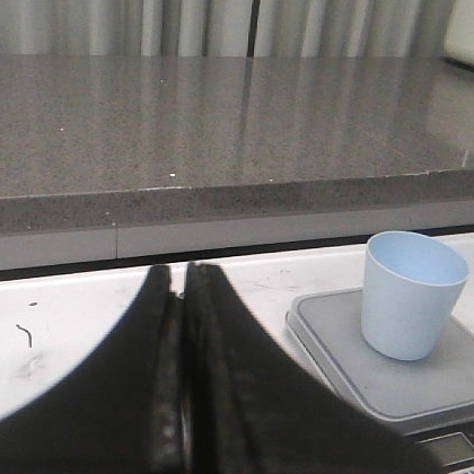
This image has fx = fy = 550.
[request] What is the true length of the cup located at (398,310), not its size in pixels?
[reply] Maybe 10.1 cm.
